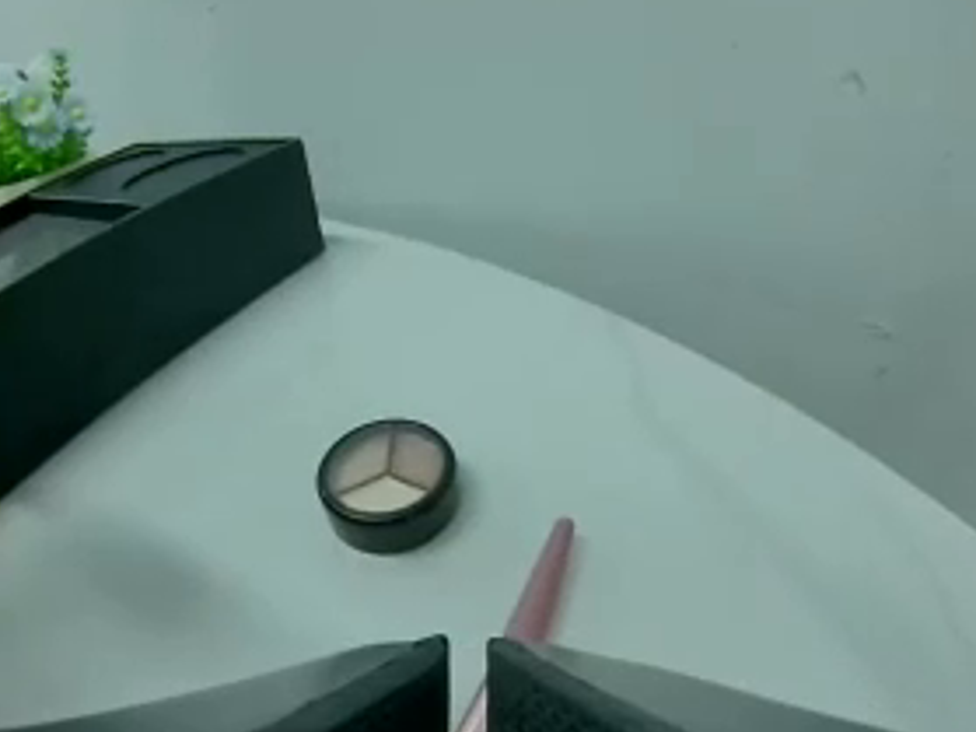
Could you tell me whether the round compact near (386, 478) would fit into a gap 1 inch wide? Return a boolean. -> False
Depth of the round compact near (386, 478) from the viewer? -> Roughly 18.0 centimeters.
